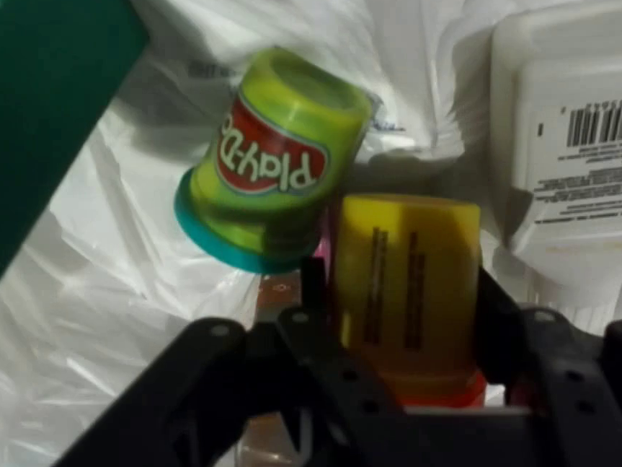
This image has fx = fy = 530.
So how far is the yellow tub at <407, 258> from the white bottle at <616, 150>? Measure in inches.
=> ~2.5 in
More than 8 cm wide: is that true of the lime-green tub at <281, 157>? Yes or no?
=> No
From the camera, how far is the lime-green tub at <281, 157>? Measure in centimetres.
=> ~14.4 cm
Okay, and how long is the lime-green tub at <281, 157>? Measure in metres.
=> ~0.064 m
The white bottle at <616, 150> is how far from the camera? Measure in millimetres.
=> ~143 mm
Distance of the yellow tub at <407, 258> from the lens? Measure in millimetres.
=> ~139 mm
